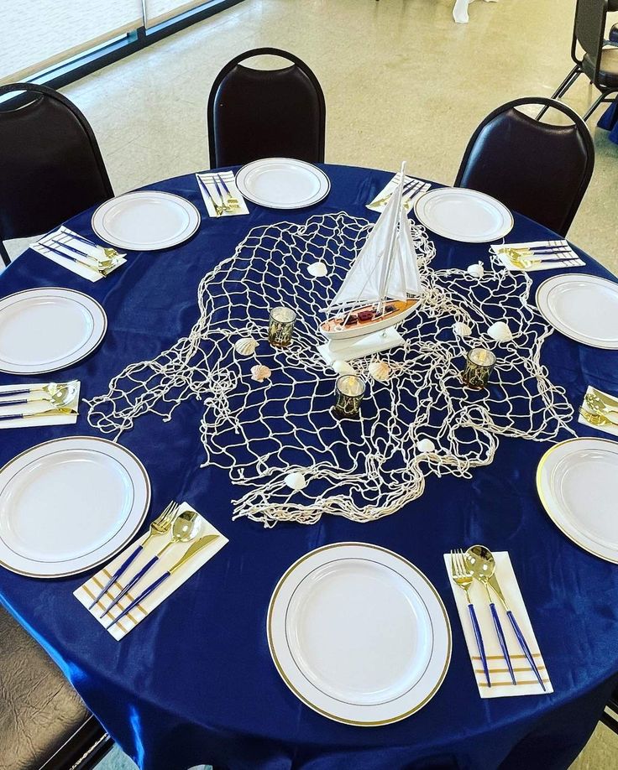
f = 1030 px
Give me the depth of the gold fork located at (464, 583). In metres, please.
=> Around 1.508 metres.
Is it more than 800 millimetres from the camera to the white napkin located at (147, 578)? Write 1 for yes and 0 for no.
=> 1
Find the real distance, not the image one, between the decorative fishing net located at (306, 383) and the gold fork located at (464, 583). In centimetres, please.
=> 46.8 centimetres or so.
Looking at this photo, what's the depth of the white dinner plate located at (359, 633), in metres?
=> It's about 1.448 metres away.
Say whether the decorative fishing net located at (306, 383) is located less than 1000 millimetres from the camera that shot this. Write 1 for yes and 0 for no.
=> 0
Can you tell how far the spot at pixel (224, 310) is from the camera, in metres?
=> That's 1.925 metres.
